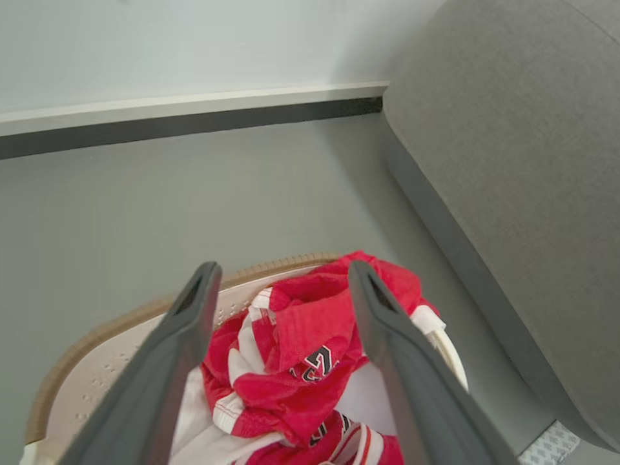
**nearer the camera? point (593, 117) or point (496, 313)
Return JSON.**
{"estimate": "point (593, 117)"}

**As seen in the photo, which lies farther from the camera: point (469, 320) or point (37, 376)? Return JSON.**
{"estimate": "point (469, 320)"}

**From where the camera is, is point (593, 232) the more distant one compared to point (470, 40)? Return JSON.**
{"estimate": false}

**At what distance from the camera does point (588, 413) appear? In mm, please. Roughly is fine. Return JSON.**
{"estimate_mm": 345}

